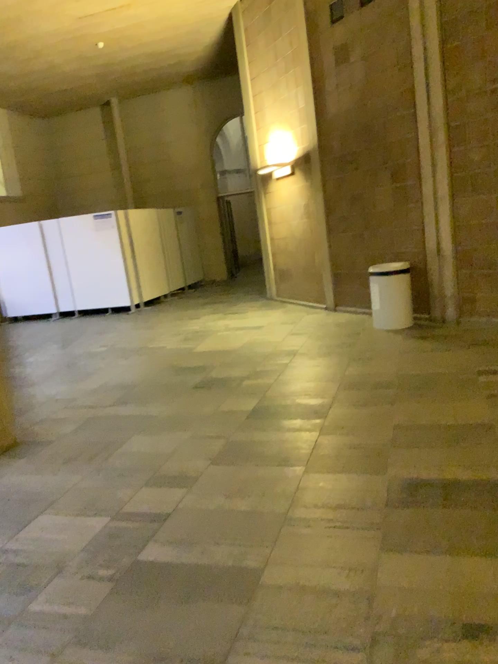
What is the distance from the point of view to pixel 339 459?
320 cm

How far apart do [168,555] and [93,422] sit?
209cm

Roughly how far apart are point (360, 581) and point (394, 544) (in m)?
0.27

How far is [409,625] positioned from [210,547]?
37.0 inches

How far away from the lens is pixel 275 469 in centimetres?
318

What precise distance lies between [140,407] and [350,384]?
68.9 inches

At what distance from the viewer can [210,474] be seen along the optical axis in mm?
3213

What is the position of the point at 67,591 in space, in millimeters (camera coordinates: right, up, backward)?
(-746, -1103, -2289)

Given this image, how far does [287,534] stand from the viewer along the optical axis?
250cm

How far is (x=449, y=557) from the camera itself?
2186 mm

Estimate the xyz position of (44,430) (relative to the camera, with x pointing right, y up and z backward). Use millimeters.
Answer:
(-1573, -818, -4273)

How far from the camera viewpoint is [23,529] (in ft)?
9.34

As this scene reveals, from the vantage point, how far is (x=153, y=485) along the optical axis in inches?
125

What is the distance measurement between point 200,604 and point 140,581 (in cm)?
33

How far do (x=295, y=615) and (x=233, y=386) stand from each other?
2.94 m

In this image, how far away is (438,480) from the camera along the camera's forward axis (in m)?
2.81

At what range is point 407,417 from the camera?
3703 millimetres

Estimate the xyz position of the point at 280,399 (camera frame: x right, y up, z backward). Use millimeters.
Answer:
(256, -593, -4391)
